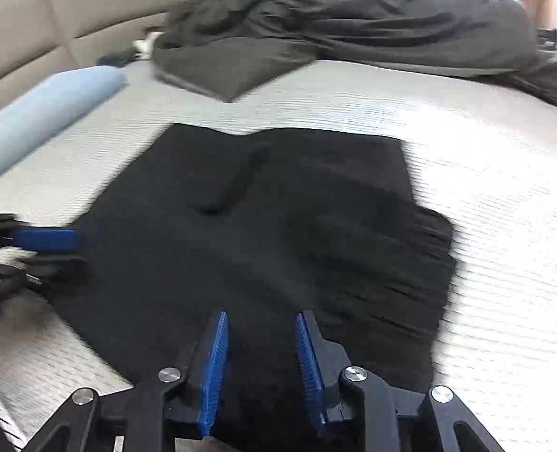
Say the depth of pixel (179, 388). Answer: 6 centimeters
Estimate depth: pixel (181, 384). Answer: 6 centimeters
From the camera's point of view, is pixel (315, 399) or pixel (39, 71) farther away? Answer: Pixel (39, 71)
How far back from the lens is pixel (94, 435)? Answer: 4 centimeters
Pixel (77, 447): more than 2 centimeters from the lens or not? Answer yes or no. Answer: Yes
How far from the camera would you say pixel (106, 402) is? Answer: 6 centimeters
